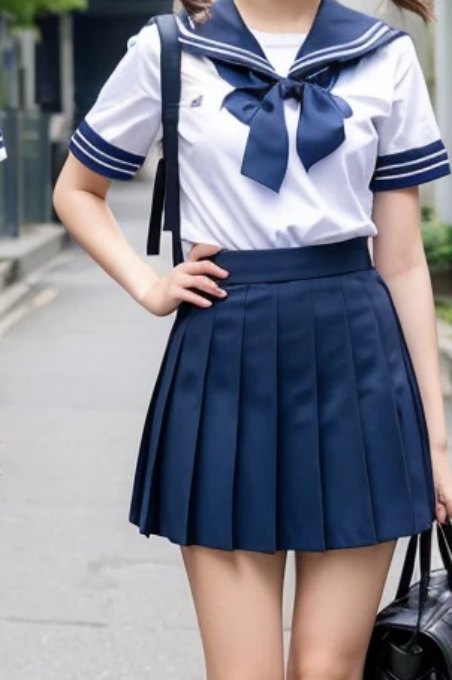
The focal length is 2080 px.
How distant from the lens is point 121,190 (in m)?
42.5

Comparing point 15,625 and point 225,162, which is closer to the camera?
point 225,162

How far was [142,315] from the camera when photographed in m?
18.4

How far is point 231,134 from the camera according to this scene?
11.2 ft

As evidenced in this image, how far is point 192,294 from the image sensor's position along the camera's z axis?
343 cm

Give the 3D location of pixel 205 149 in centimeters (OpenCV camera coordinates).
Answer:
(-3, -32, 345)

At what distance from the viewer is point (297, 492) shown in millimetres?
3439

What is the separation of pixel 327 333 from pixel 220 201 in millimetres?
281

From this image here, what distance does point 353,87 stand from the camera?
350cm

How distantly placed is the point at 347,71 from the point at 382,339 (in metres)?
0.46

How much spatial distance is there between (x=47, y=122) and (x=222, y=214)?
26153 mm

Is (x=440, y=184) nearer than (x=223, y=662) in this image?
No

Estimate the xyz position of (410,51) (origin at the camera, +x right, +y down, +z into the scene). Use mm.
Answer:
(316, -493, 3567)

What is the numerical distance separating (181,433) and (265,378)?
18cm

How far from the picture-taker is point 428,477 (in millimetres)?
3550

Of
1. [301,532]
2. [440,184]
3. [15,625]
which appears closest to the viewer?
[301,532]

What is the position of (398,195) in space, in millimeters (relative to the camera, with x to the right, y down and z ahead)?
(295, -247, 3565)

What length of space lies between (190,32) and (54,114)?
41121 millimetres

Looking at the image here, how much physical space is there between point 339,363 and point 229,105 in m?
0.46

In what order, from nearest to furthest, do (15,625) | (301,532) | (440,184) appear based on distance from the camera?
(301,532)
(15,625)
(440,184)

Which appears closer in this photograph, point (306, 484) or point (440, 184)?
point (306, 484)

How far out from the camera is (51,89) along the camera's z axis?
50837 mm

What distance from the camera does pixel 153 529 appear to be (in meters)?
3.57
